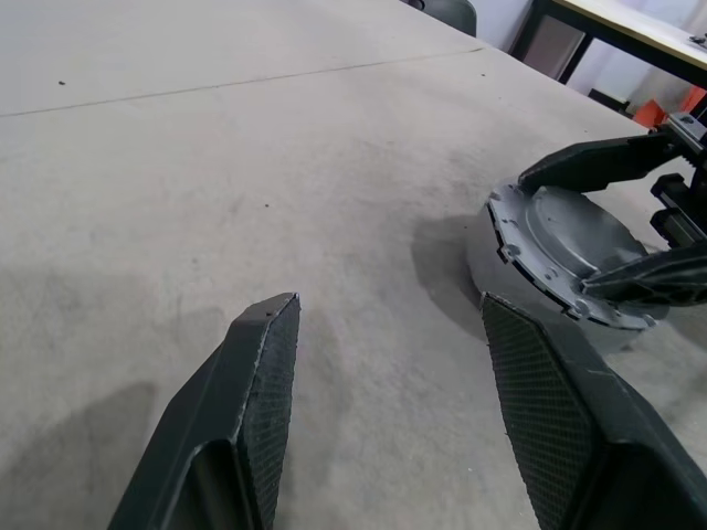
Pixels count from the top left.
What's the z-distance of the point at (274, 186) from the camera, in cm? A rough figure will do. 19 cm
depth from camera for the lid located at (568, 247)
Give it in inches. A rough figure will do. 7 in
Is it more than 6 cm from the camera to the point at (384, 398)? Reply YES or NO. YES
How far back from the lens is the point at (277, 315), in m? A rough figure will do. 0.10 m
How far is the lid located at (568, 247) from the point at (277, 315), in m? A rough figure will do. 0.12 m
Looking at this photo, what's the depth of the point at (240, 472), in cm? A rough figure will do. 6 cm
